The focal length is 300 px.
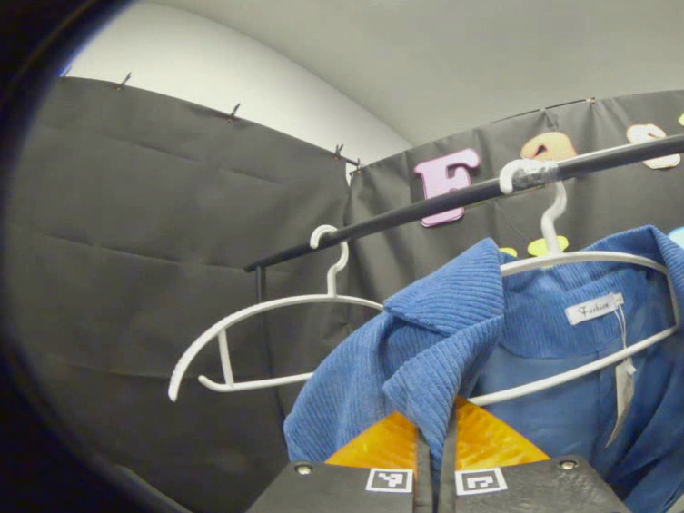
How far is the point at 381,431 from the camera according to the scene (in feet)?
0.34

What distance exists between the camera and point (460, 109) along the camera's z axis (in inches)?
86.02

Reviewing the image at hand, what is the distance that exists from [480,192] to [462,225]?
80.8cm

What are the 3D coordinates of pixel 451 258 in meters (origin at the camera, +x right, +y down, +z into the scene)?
(0.382, 0.009, 0.964)

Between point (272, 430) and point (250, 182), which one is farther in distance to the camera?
point (250, 182)

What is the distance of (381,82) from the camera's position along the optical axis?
2.00 meters

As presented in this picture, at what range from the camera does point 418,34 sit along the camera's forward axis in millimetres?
1446

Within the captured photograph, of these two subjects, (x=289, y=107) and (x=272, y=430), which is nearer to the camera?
(x=272, y=430)

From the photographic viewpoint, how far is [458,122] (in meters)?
2.37

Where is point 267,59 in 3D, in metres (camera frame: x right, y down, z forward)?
(-0.697, -1.547, 1.610)

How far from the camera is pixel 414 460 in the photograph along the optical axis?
0.263 feet

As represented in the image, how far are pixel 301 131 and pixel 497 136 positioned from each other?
1.22 meters

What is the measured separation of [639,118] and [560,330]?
1054 millimetres

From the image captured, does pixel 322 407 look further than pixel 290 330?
No

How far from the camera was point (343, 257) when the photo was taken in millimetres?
393

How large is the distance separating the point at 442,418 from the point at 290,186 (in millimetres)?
1216

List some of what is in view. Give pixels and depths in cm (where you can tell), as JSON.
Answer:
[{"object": "empty white hanger", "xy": [272, 304]}, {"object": "blue corduroy jacket", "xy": [437, 333], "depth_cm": 14.3}, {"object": "black rail", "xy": [654, 147], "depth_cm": 10.9}]

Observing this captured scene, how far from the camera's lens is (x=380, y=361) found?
157 millimetres
